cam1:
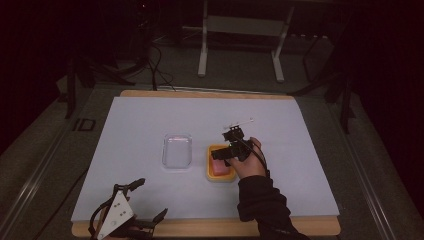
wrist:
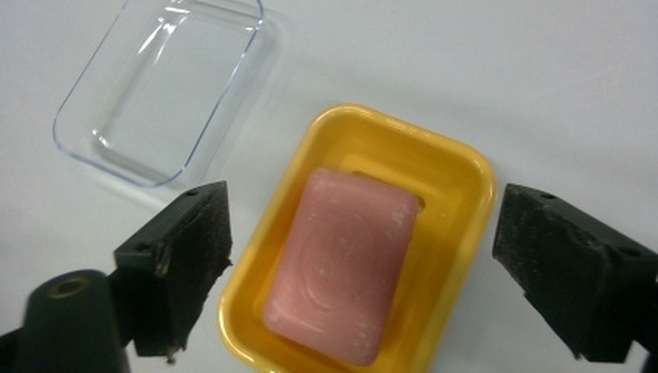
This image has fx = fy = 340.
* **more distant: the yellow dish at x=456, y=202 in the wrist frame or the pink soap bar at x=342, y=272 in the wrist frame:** yellow dish
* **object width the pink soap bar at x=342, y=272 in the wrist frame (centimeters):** 5
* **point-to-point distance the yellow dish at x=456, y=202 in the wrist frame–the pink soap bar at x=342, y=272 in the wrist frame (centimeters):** 7
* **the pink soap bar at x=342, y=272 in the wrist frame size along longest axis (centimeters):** 8
